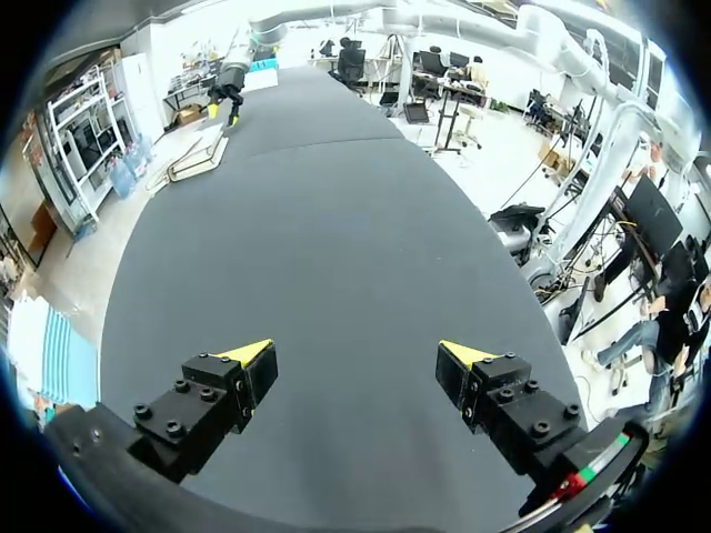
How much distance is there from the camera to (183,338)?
226 mm

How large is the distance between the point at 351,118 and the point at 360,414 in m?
0.744

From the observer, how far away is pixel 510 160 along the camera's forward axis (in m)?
2.332

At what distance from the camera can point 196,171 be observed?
44.3 cm

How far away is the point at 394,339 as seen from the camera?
0.245 meters

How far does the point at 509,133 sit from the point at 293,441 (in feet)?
15.754

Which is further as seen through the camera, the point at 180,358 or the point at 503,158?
the point at 503,158

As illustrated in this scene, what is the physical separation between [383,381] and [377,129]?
0.615 metres

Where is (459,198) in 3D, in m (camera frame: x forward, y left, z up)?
(0.402, -0.196, 0.124)

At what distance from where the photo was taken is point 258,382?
0.084 m

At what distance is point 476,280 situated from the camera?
0.293 meters

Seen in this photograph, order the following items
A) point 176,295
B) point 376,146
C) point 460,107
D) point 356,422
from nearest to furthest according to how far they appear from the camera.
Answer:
point 356,422
point 176,295
point 376,146
point 460,107

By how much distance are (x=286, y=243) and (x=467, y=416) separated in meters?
0.297

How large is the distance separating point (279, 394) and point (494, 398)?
0.207 m

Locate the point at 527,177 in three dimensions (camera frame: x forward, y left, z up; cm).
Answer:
(214.0, -207.5, 105.0)

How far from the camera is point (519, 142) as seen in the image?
288.8 centimetres

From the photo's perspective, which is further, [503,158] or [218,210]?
[503,158]

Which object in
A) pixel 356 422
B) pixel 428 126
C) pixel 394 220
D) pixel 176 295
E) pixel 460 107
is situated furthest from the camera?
pixel 460 107

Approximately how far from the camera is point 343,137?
1.765 ft

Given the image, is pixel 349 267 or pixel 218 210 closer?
pixel 349 267

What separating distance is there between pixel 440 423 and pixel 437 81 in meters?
2.355

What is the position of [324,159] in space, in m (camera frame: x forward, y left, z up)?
(0.461, 0.064, 0.222)

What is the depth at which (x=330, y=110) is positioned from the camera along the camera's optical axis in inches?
26.94
